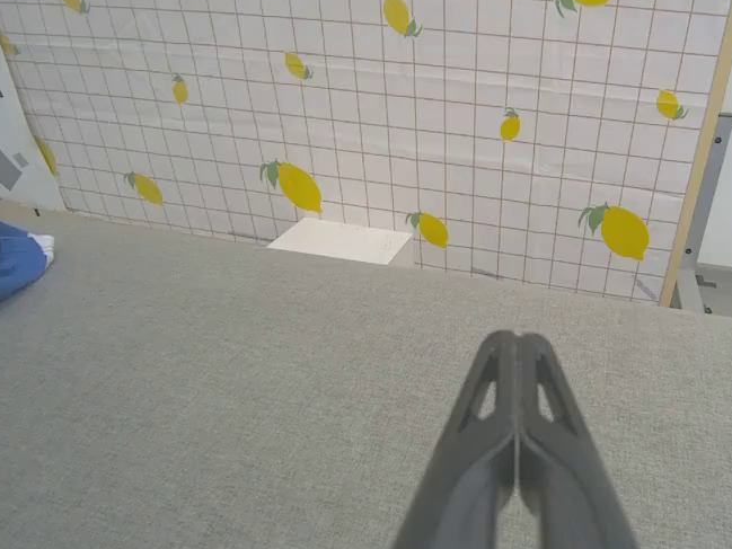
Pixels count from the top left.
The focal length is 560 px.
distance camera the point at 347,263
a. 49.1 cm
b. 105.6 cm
a
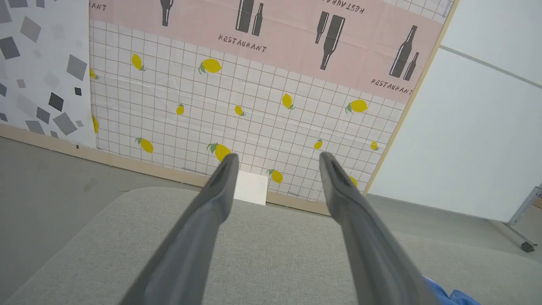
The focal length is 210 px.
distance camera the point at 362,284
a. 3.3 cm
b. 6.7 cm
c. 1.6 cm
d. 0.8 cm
b
